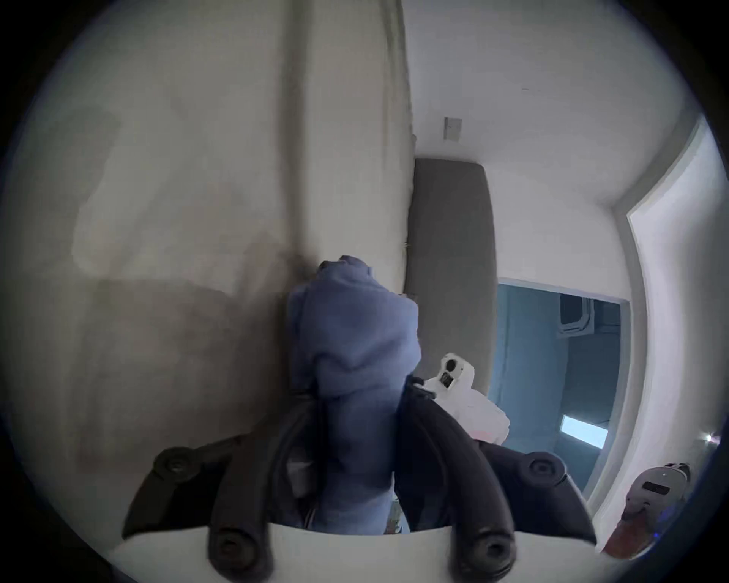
need distance the spot at pixel [440, 444] to the spot at pixel [420, 434]
(in cm) Leave out the unit.
1.0
How far away does the spot at pixel [177, 274] sit from the point where this was shot, in cm? Leave out the unit.
6.7
Less than 4 centimetres between the lens and the spot at pixel [216, 186]? Yes or no?
no
How far is the spot at pixel [186, 288] from the spot at pixel [364, 465], in cm? Leave out the unit.
10.7
Estimate the distance from the camera to the spot at pixel [364, 465]. (in cm) Leave out the unit.
7.1
Give me the direct distance from the spot at pixel [177, 274] to the spot at pixel [222, 164]. (in cm) Leave out the unit.
5.5
Tell me the distance from the viewpoint to the spot at pixel [440, 444]. (in cm) Leave out the unit.
5.7
